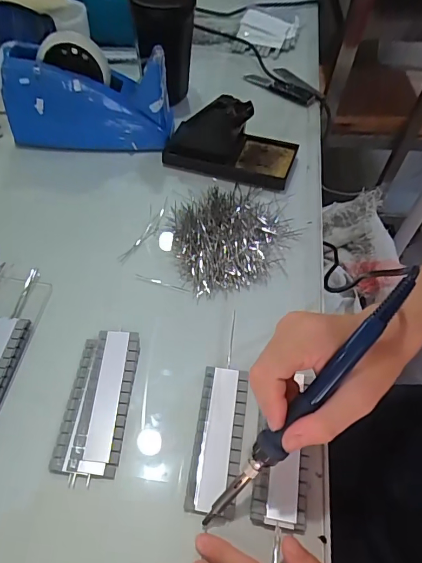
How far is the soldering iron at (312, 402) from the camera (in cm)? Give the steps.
Opposite edges: (404, 270), (205, 527)
True size across the view ≈ 21.4 cm
Apparent size = √((404 − 205)² + (527 − 270)²) = 325 px
Focal length ≈ 430 px
Depth = focal length × true size / apparent size = 430 × 21.4 / 325 = 28.3 cm
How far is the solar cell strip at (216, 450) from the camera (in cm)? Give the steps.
Opposite edges: (227, 368), (204, 515)
True size across the view ≈ 12.5 cm
Apparent size = √((227 − 204)² + (515 − 368)²) = 149 px
Depth = focal length × true size / apparent size = 430 × 12.5 / 149 = 36.1 cm
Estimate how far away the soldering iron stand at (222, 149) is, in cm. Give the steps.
Opposite edges: (176, 128), (295, 158)
True size across the view ≈ 15.1 cm
Apparent size = √((295 − 176)² + (158 − 128)²) = 123 px
Depth = focal length × true size / apparent size = 430 × 15.1 / 123 = 52.8 cm
